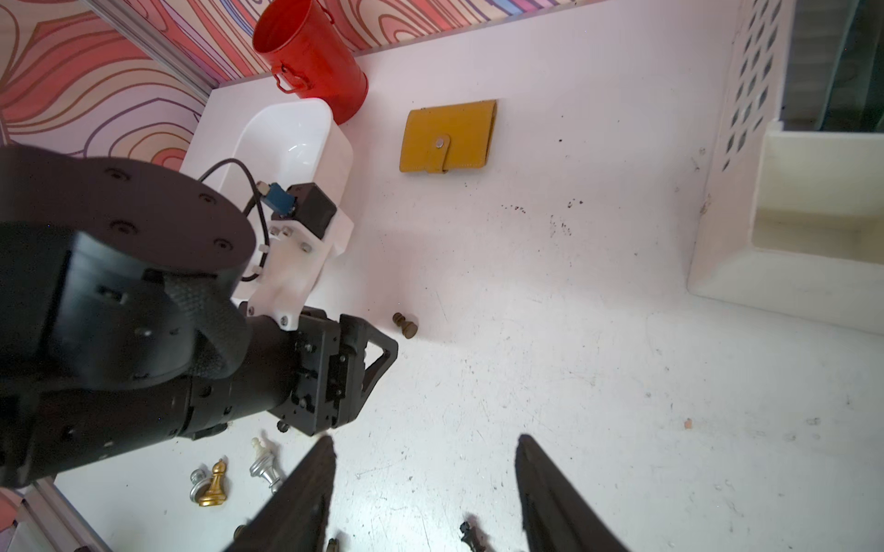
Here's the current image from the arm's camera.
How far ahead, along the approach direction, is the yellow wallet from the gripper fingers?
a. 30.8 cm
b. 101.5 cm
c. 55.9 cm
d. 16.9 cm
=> a.
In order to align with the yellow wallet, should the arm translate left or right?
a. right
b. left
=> a.
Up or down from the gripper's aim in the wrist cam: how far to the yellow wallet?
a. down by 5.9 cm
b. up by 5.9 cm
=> b.
